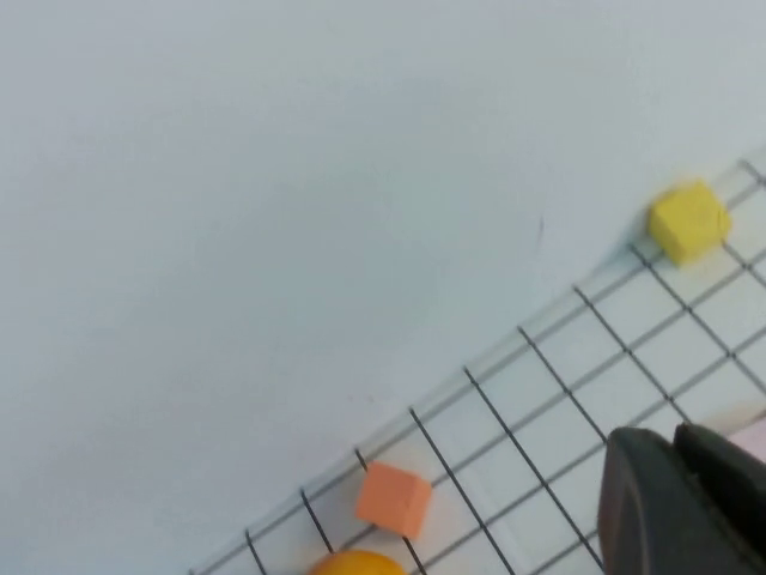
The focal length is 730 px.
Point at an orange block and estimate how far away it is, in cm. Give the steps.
Location: (395, 496)
Endpoints: (362, 489), (426, 510)
Apparent span = √((426 − 362)² + (510 − 489)²) = 67 px
Physical span ≈ 4.5 cm
Depth = focal length × physical span / apparent span = 730 × 4.5 / 67 = 49.0 cm
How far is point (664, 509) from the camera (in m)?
0.08
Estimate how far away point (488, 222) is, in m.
0.42
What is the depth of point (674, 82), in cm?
42.7
